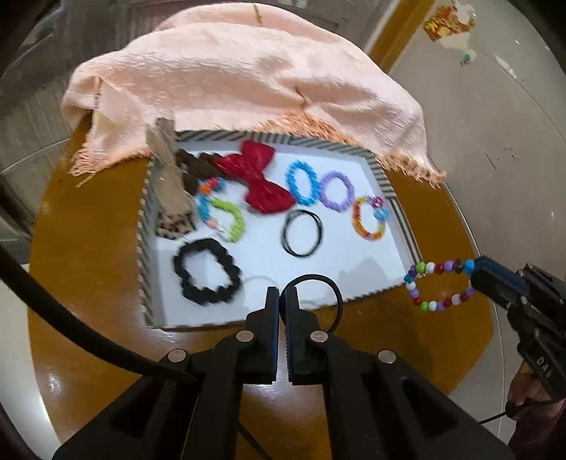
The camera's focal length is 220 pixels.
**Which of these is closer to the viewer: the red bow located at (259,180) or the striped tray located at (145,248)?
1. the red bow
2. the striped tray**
2.

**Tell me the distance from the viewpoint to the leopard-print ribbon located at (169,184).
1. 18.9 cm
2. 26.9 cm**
1.

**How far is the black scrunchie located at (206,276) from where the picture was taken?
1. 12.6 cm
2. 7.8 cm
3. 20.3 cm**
3.

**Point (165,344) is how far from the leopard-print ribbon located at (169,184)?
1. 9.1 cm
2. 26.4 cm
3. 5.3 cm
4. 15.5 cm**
4.

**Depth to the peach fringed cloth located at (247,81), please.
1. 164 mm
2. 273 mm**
2.

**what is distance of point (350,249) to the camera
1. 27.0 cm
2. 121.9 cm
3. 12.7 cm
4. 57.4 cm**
1.

